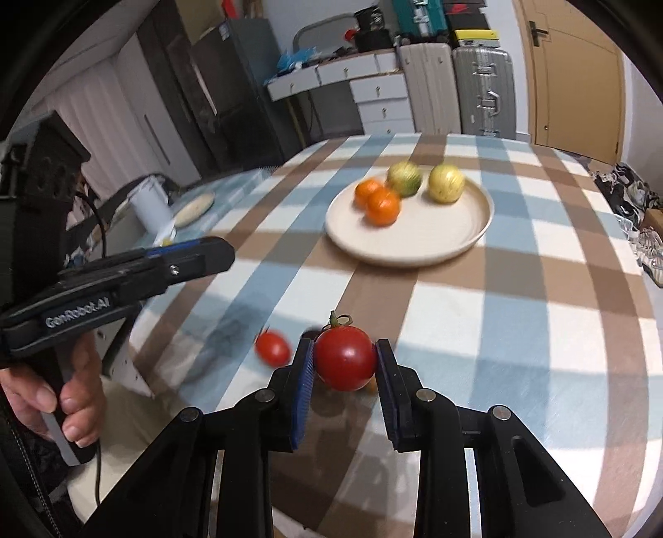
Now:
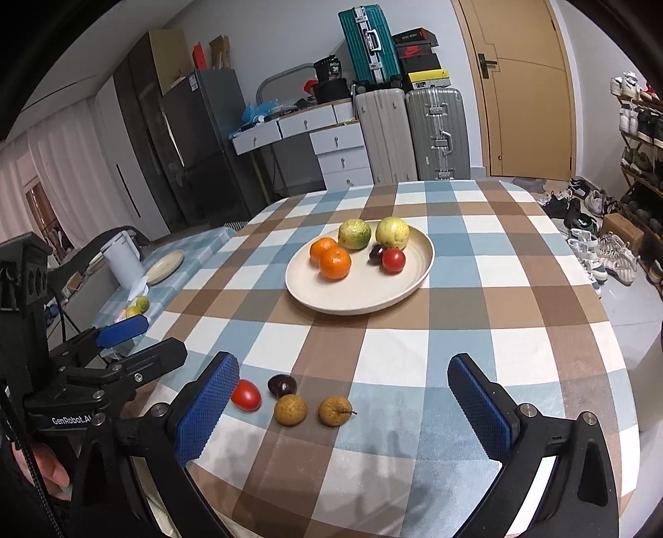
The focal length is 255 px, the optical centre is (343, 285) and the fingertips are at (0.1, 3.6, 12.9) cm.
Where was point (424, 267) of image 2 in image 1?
[480, 222]
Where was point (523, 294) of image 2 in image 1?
[578, 270]
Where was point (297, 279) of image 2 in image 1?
[339, 222]
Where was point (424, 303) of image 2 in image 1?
[480, 263]
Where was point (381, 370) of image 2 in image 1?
[430, 331]
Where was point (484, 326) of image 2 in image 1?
[541, 297]
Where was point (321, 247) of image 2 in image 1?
[367, 189]
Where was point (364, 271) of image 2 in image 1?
[414, 219]
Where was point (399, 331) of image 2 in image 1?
[452, 290]
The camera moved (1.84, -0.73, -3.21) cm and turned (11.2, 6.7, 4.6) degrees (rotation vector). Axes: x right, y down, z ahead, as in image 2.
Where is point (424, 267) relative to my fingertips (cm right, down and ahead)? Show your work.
Match in image 1: (480, 222)
Lens distortion: too large to triangulate
Estimated depth ~ 32.3 cm
Right of the camera ~ 10.6 cm
Down from the camera ~ -2.4 cm
Offset = (right, down, depth) - fingertips = (10.6, -2.4, 32.3) - (0.1, 3.6, 12.9) = (10.5, -6.0, 19.4) cm
Between the fingers? no
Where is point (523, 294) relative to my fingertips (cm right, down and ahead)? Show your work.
Match in image 1: (578, 270)
Lens distortion: too large to triangulate
Estimated depth ~ 25.3 cm
Right of the camera ~ 21.8 cm
Down from the camera ~ 1.1 cm
Offset = (right, down, depth) - fingertips = (21.8, 1.1, 25.3) - (0.1, 3.6, 12.9) = (21.7, -2.5, 12.4) cm
Between the fingers? no
